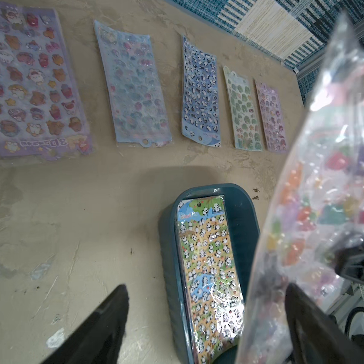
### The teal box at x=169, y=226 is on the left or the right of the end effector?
left

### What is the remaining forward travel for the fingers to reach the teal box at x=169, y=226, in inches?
approximately 6.1 inches

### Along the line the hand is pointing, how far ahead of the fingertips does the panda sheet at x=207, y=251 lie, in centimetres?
approximately 18.2 centimetres

